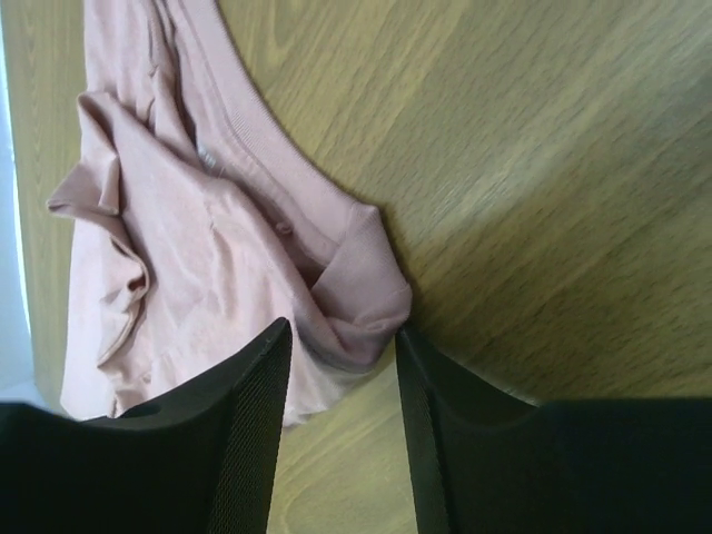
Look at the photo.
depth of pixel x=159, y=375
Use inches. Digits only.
10.9
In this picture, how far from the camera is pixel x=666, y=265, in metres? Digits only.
0.093
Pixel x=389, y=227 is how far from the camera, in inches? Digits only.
5.6
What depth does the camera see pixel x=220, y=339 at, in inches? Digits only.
8.2
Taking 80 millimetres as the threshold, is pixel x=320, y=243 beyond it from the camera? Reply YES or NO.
YES
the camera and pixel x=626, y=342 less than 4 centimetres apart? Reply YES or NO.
NO
